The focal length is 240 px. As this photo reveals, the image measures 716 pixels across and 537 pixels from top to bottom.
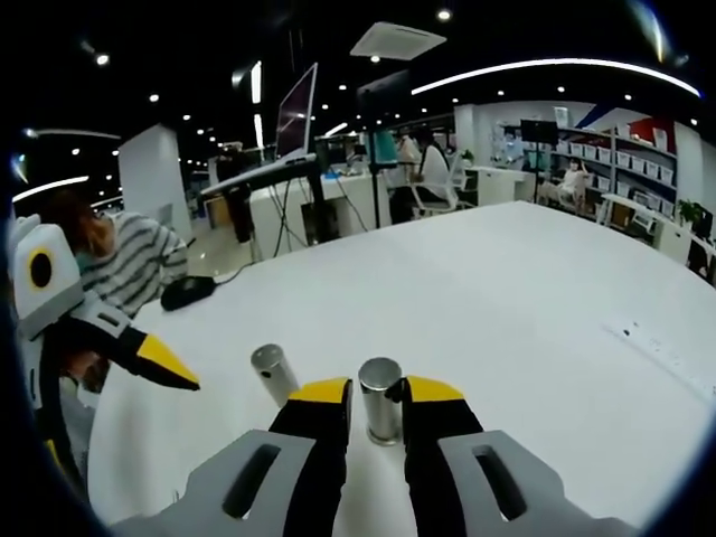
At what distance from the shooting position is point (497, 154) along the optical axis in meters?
4.357

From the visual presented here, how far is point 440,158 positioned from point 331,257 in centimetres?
192.4

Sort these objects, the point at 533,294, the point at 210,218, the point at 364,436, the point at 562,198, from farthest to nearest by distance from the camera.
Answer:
the point at 210,218 > the point at 562,198 > the point at 533,294 > the point at 364,436

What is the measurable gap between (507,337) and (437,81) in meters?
5.272

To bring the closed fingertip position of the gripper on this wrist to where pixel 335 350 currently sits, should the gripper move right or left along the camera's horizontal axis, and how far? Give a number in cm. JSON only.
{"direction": "left", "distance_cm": 3.4}

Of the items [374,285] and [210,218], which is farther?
[210,218]

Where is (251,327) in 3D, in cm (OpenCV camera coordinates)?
(-13.3, 6.0, 24.0)

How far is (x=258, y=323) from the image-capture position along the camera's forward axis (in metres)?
0.244

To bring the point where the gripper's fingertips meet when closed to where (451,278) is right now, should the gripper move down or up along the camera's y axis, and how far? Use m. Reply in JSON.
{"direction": "up", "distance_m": 0.056}

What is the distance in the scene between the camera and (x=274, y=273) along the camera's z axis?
0.360 m

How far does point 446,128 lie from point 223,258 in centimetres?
582.8

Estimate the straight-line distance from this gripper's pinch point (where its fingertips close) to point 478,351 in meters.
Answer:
0.105

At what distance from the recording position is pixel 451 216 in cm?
56.3

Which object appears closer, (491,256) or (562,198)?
(491,256)

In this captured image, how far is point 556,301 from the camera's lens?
0.716ft

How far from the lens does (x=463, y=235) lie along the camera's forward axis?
1.426 ft

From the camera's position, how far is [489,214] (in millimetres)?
574

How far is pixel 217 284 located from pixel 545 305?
47.3 centimetres

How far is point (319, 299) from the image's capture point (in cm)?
28.2

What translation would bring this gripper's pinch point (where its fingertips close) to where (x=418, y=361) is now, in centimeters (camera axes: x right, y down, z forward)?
(3.7, 1.0, 5.6)

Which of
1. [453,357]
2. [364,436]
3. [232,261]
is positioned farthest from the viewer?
[232,261]

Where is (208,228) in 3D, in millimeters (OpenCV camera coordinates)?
(-3565, -1002, 4341)

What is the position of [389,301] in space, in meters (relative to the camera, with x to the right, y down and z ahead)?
(0.023, 0.031, 0.264)

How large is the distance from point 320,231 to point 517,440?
72.7 centimetres

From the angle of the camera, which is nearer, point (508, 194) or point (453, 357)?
point (453, 357)

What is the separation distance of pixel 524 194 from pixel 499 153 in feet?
6.912

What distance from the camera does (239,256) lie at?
2.655m
